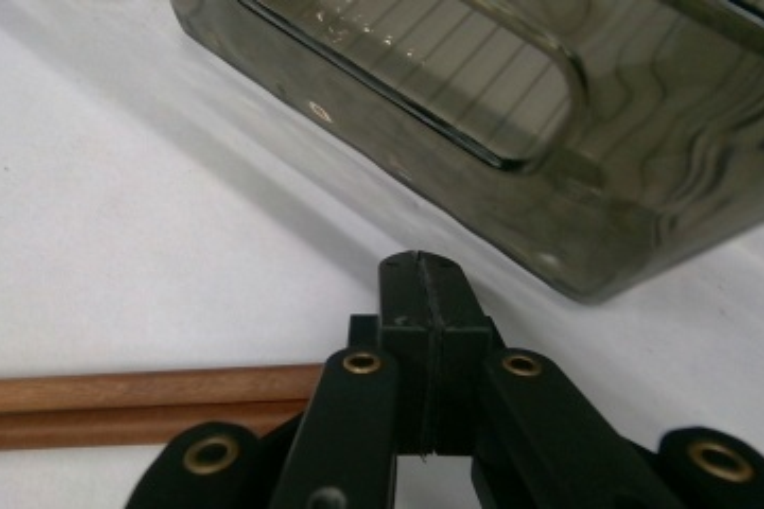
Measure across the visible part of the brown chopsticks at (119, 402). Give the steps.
Real span ≈ 1.5 cm
Edge pixels: (118, 373), (121, 443)
Apparent span = √((121 - 118)² + (443 - 373)²) = 70 px
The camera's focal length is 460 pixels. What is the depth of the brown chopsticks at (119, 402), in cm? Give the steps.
Distance = focal length × real span / apparent span = 460 × 1.5 / 70 = 9.9 cm
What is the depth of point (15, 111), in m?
0.130
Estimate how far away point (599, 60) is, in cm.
6.4
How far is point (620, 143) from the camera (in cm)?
7.2
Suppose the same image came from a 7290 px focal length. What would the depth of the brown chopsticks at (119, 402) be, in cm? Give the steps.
Distance = focal length × real span / apparent span = 7290 × 1.5 / 70 = 156.2 cm
